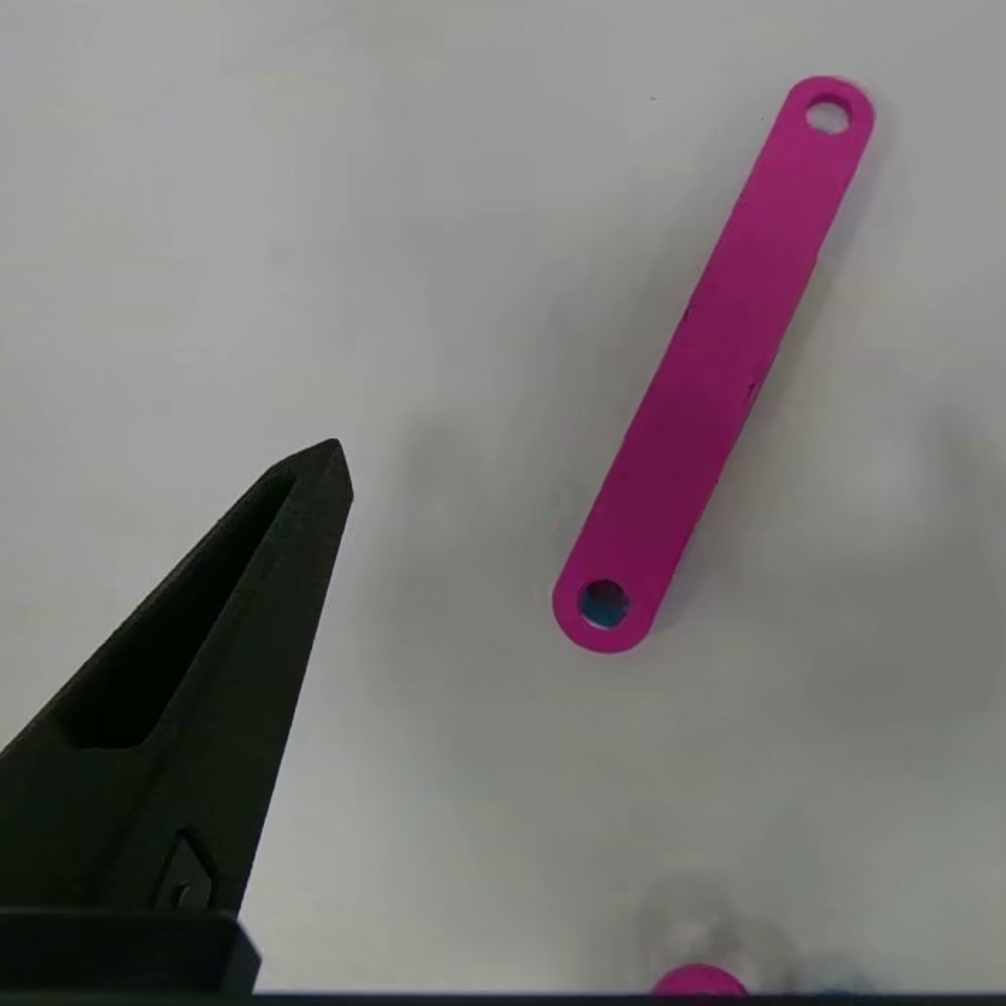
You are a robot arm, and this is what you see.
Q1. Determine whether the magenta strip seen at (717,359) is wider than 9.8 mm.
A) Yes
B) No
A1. A)

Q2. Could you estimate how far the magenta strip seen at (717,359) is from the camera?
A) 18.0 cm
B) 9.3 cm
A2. A)

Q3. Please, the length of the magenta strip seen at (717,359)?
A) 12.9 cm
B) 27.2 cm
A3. A)

